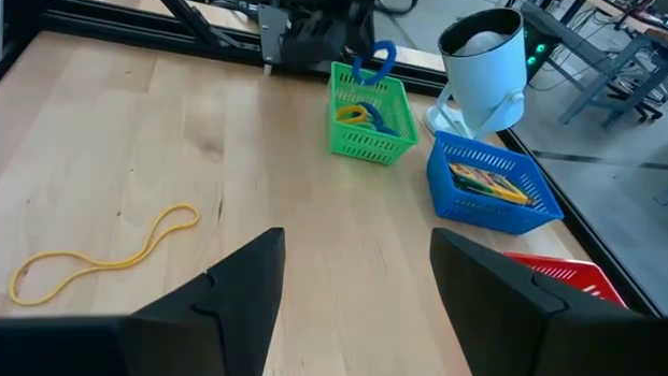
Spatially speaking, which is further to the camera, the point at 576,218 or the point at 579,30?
the point at 579,30

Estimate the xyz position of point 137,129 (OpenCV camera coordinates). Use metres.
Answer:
(-0.219, -0.065, 0.384)

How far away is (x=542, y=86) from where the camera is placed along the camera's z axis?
133.57 inches

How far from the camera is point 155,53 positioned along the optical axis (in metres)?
0.489

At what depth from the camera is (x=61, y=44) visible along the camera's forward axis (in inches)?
17.34

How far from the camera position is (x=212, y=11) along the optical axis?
2.050ft

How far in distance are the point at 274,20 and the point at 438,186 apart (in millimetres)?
410

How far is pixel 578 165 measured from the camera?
2.530 meters

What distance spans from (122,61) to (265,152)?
0.770ft

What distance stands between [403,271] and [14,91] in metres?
0.457

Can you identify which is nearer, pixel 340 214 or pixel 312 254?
pixel 312 254

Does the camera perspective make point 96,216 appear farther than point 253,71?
No

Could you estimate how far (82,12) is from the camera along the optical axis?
473 mm

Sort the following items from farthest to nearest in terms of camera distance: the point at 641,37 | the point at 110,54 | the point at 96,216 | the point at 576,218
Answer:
1. the point at 641,37
2. the point at 576,218
3. the point at 110,54
4. the point at 96,216

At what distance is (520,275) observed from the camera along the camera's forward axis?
74 millimetres

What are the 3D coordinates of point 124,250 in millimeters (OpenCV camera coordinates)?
(-176, 53, 290)

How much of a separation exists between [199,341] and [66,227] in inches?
12.38

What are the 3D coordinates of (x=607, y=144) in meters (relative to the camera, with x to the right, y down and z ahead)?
(2.300, -0.367, 2.942)

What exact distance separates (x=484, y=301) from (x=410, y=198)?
1.227 ft

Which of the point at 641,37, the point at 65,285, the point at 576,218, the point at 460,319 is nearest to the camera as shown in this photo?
the point at 460,319

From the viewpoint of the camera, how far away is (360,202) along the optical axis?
413 millimetres

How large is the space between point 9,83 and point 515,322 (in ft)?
1.689

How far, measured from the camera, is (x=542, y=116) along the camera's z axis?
2957mm
